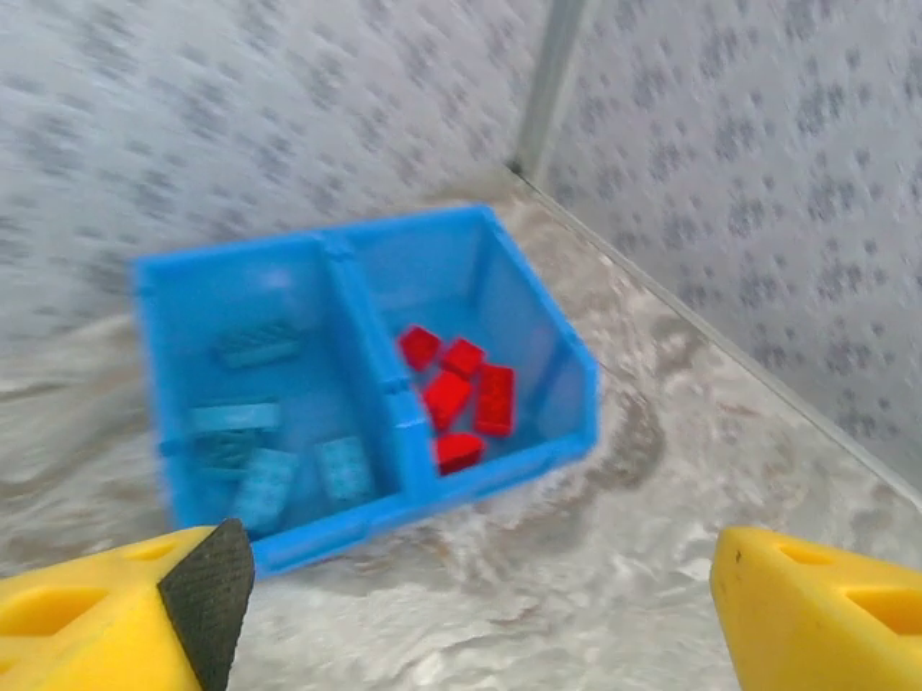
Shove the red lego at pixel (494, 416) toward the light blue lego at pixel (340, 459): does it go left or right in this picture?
left
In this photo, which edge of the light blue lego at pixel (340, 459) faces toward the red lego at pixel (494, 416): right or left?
right
